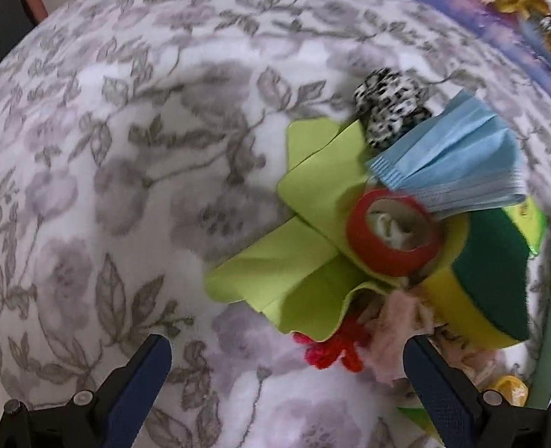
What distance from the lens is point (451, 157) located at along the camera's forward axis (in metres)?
0.14

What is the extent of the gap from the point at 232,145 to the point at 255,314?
11.5 centimetres

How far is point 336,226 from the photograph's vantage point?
166mm

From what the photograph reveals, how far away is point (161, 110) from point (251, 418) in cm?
22.9

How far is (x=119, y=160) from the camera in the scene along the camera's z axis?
0.624ft

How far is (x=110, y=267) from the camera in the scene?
165 millimetres

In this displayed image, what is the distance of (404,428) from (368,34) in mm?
359

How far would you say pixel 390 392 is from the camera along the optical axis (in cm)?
14.5

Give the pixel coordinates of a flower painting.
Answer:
(543, 25)

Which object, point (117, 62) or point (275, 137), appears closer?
point (275, 137)

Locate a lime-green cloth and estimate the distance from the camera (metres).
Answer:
(301, 263), 0.156 metres

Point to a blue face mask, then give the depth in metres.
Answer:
(450, 160), 0.144 metres

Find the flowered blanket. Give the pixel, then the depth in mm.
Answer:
(100,198), 180 mm

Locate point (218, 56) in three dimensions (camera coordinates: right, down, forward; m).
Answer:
(-0.052, -0.154, 0.226)

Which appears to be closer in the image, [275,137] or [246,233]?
[246,233]

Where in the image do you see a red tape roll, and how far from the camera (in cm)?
(394, 233), 17.1 cm

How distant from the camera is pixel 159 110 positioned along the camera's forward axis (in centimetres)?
20.5

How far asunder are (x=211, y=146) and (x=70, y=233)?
0.12 m

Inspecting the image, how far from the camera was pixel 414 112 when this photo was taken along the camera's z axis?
0.17 metres

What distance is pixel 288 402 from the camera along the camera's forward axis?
0.467ft

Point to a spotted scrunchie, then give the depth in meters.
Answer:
(389, 104), 0.168 meters

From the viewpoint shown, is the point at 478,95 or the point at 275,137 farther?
the point at 478,95

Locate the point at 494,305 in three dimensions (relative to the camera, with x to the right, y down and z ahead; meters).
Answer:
(0.114, 0.039, 0.113)
